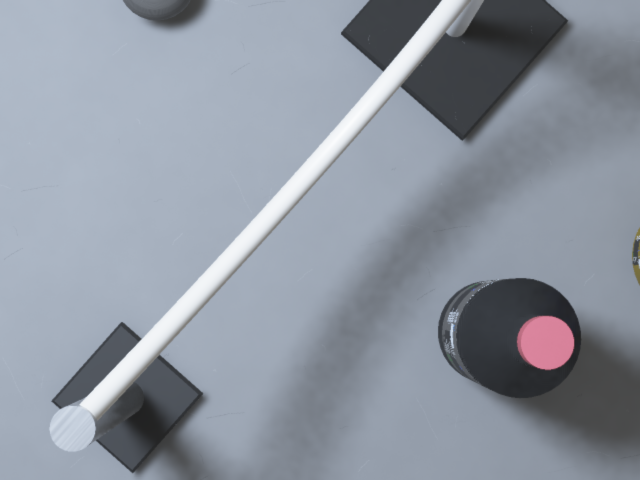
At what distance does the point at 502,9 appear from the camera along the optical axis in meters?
1.253

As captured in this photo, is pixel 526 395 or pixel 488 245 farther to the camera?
pixel 488 245

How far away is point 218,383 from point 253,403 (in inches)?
1.17

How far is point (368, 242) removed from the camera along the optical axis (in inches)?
49.64

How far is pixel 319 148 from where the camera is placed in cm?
106.0

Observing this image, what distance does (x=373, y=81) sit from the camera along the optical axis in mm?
1265

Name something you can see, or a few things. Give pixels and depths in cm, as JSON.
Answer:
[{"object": "bottle", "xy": [510, 336], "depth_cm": 100.6}]

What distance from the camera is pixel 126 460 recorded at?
1239 mm

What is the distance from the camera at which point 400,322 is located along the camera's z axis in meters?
1.259

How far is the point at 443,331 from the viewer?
3.961 ft

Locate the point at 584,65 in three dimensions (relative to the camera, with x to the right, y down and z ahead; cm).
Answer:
(19.7, -13.0, 126.7)

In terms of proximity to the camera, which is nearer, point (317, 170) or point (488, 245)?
point (317, 170)

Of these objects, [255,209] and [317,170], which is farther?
[255,209]

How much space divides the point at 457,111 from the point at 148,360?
0.366 metres

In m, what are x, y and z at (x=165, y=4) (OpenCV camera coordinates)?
(-0.111, -0.169, 1.219)

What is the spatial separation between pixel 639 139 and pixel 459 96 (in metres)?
0.140

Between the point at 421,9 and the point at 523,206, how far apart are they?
0.164 m

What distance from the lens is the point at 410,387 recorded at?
1258 mm
